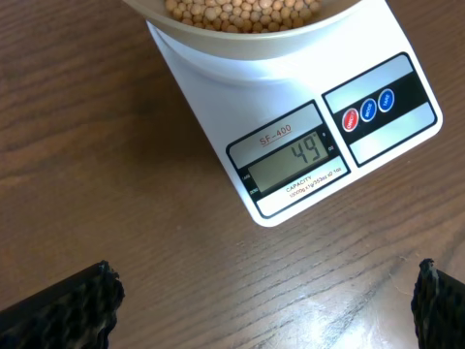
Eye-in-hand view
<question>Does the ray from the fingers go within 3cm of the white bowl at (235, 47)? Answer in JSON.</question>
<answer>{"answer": false}</answer>
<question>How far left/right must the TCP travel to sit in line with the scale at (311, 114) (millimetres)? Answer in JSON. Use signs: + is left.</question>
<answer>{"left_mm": -29}</answer>
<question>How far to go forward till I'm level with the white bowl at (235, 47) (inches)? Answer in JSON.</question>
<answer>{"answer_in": 3.1}</answer>
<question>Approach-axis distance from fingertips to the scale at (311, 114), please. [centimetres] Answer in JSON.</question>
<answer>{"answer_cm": 13.9}</answer>
